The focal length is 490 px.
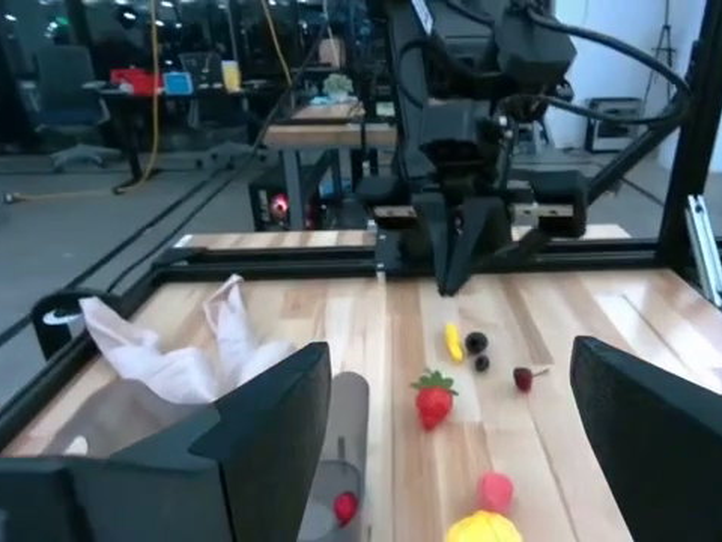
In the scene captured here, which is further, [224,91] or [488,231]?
[224,91]

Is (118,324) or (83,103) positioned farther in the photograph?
(83,103)

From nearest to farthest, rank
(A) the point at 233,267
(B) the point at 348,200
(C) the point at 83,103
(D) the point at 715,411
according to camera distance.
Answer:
(D) the point at 715,411, (A) the point at 233,267, (B) the point at 348,200, (C) the point at 83,103

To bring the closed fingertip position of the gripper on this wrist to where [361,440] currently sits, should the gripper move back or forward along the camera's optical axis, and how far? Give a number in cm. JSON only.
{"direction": "forward", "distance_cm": 25.8}

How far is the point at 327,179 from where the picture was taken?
3159mm

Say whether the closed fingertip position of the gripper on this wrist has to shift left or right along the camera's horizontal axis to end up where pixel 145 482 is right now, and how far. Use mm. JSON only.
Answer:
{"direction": "left", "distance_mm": 39}

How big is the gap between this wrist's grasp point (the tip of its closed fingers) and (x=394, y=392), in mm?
366

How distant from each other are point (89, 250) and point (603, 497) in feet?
10.811

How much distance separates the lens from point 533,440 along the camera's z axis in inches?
15.42

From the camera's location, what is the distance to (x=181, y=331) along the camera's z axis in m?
0.581

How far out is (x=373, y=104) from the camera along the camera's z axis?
1.898 meters

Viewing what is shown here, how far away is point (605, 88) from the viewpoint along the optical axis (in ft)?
15.056

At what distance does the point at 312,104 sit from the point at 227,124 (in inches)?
95.38

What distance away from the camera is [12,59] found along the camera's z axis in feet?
14.559

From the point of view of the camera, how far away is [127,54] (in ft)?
14.299

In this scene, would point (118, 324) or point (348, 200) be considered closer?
point (118, 324)

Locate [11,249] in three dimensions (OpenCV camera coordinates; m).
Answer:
(-2.129, -0.132, 3.156)

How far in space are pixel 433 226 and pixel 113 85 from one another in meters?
4.336

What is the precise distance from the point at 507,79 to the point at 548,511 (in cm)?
32.3

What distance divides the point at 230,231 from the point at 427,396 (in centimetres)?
288.5

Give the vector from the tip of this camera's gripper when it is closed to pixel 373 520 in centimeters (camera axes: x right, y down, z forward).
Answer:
(-1.0, 15.4, 23.0)

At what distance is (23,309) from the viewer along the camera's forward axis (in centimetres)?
243.8

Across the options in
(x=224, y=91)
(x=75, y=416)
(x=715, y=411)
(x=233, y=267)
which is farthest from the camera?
(x=224, y=91)

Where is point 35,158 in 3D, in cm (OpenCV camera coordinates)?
(-303.9, -105.1, 482.8)

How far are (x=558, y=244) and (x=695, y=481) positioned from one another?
69.4 centimetres

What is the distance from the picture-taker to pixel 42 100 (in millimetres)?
4429

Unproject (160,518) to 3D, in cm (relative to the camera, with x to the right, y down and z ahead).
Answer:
(-1.9, 2.4, 4.8)
